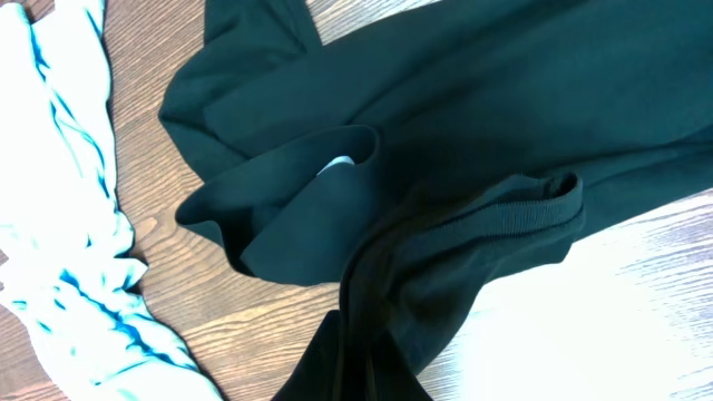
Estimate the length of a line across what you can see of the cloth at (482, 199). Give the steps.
True span: about 34.6 cm
Endpoints: (186, 199), (674, 199)
Apparent span = 674 - 186 = 488 px
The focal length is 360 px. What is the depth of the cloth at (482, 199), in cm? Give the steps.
Distance = focal length * true span / apparent span = 360 * 34.6 / 488 = 25.5 cm
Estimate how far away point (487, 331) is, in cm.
30.9
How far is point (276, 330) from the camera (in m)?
0.359
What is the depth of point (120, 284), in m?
0.355
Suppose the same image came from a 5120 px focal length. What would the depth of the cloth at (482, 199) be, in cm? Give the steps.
Distance = focal length * true span / apparent span = 5120 * 34.6 / 488 = 363.0 cm
